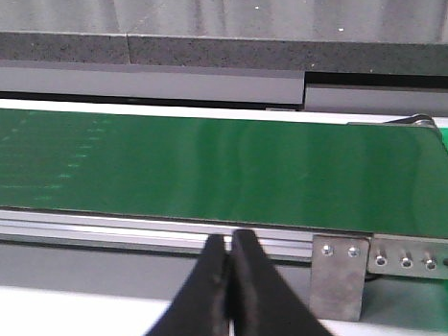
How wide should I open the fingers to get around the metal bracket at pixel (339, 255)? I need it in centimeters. 3.3
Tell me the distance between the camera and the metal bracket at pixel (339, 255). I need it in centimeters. 29.5
